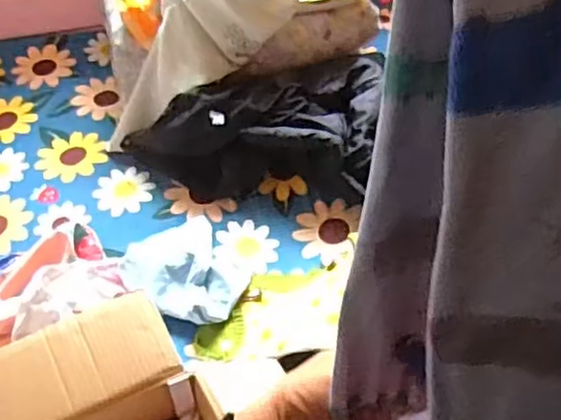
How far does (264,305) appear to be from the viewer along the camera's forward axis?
3.950 feet

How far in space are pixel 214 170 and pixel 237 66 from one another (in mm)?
219

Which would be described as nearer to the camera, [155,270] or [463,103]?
[463,103]

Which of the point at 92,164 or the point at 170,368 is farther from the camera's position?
the point at 92,164

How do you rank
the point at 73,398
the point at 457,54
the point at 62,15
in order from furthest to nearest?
the point at 62,15
the point at 73,398
the point at 457,54

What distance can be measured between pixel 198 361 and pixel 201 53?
0.627 m

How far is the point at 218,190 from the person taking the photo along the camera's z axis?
1422 mm

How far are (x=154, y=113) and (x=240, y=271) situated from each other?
421 mm

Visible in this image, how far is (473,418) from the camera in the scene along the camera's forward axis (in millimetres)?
280

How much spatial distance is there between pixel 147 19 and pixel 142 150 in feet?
0.898

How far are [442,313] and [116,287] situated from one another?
3.349ft

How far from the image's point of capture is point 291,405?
47.4cm

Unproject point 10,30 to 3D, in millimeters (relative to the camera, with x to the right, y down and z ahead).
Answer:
(-822, -547, 2042)

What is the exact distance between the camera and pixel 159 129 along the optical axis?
1.430 m

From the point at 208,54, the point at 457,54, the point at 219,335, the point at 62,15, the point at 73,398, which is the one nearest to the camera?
the point at 457,54

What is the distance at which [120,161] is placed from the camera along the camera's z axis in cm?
149.2

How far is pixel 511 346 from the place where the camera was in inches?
9.91

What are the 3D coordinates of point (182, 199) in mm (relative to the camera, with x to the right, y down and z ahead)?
(-207, -23, 1420)

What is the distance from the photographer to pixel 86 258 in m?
1.232

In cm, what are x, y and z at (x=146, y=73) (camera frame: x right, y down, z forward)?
(-28.1, -28.6, 142.0)

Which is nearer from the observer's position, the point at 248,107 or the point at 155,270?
the point at 155,270

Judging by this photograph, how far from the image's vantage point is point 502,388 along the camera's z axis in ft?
0.870

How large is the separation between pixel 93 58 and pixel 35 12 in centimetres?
46.3
